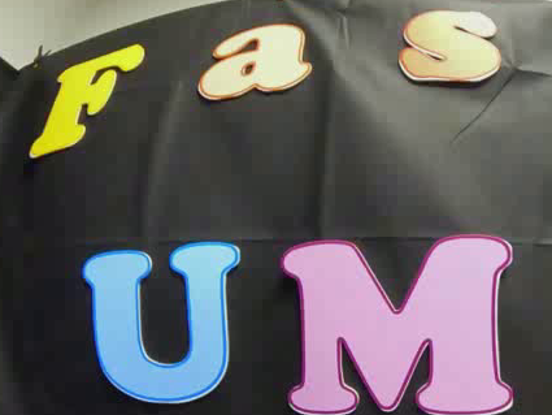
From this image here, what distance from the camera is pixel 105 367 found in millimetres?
697

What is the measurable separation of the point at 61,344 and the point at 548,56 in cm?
118.3

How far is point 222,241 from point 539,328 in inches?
21.44

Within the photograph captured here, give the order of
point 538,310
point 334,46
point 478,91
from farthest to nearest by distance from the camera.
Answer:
point 334,46 > point 478,91 > point 538,310

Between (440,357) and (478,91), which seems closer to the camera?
(440,357)

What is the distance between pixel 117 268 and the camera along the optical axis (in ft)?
2.43

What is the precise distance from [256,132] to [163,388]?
1.780ft

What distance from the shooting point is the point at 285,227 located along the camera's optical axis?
0.69 metres

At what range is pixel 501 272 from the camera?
554mm

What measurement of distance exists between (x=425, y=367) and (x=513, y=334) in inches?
5.93

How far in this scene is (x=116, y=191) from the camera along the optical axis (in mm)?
798

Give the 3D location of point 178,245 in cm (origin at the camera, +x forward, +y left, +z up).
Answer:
(73.2, 17.6, -6.7)

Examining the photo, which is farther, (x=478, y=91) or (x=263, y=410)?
(x=478, y=91)

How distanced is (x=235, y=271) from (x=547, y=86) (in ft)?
2.29

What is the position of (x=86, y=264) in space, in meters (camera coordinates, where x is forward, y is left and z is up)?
(0.759, 0.382, -0.096)

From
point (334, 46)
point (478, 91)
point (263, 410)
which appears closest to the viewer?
point (263, 410)

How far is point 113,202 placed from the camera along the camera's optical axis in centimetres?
79.2

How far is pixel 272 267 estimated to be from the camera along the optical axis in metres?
0.67

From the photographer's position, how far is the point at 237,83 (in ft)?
2.73

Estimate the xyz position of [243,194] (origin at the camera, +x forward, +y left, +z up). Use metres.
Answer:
(0.731, 0.057, 0.027)

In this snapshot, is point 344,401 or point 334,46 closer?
point 344,401

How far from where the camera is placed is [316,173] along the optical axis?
2.315 ft

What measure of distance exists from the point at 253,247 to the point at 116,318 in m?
0.30
